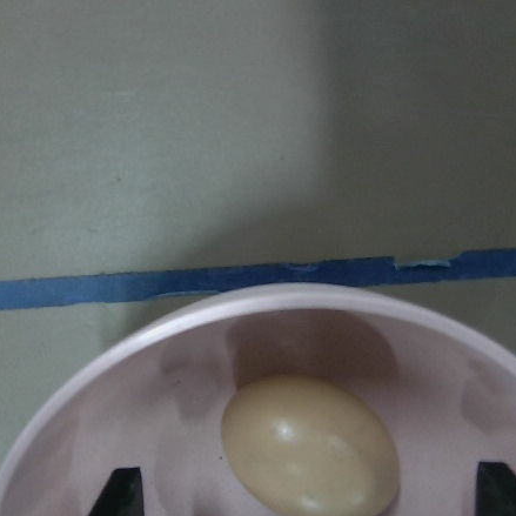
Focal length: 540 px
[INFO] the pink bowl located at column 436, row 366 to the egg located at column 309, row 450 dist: 4.8 cm
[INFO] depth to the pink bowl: 17.0 cm
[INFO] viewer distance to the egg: 15.8 cm
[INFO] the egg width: 5.8 cm
